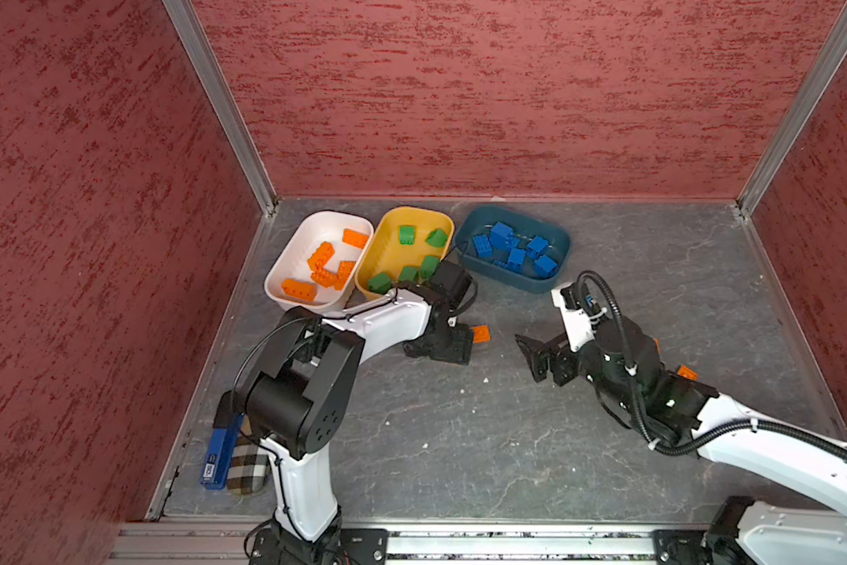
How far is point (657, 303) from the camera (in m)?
1.057
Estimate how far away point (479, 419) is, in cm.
89.9
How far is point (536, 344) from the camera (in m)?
0.713
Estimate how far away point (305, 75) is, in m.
1.012
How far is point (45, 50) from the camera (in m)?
0.639
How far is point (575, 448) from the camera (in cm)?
87.0
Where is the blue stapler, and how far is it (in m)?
(219, 453), 0.822 m
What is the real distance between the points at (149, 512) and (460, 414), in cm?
54.6
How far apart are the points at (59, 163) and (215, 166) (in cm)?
39.2
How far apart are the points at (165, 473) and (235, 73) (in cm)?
76.3
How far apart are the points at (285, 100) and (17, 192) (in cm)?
53.7
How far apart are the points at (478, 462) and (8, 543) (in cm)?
61.3
